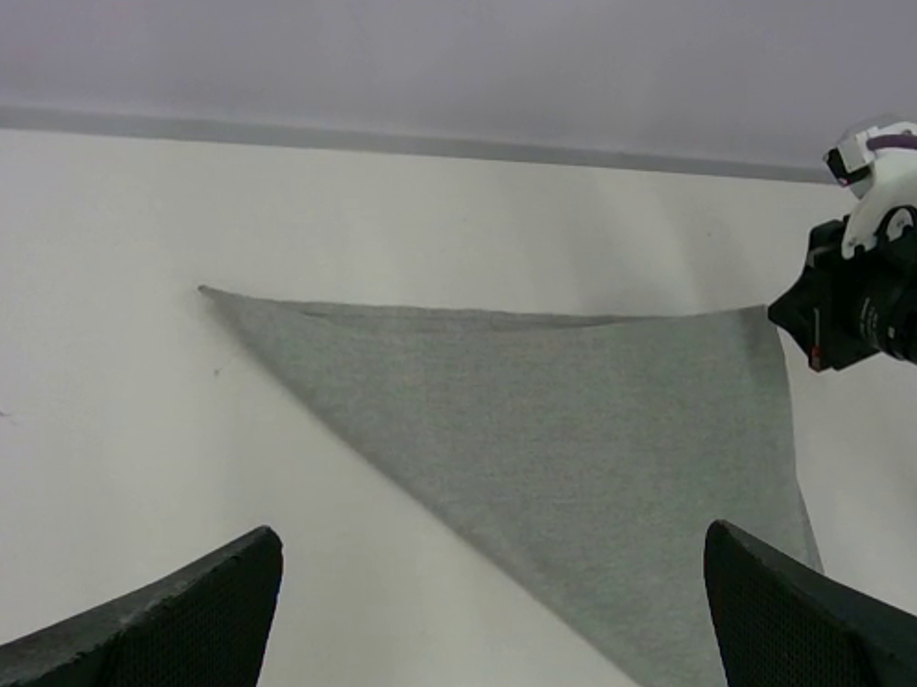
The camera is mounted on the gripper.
The horizontal offset in the image from the tool tip to the grey napkin at pixel (x=582, y=446) is 7.4 centimetres to the right.
